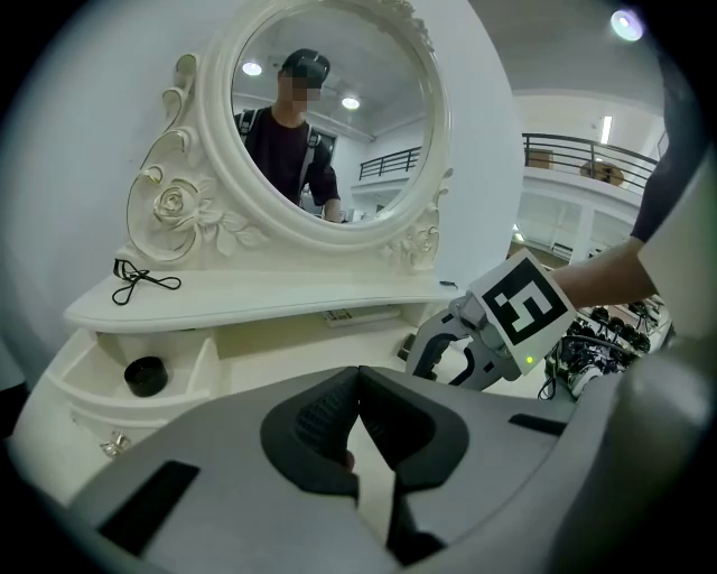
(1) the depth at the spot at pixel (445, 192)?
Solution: 40.9 centimeters
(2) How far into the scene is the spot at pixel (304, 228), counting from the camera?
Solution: 25.9 centimeters
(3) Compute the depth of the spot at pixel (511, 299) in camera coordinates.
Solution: 11.2 centimeters
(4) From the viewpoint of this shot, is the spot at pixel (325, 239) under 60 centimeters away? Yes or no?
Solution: Yes
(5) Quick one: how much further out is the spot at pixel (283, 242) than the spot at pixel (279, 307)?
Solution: 8.6 centimeters
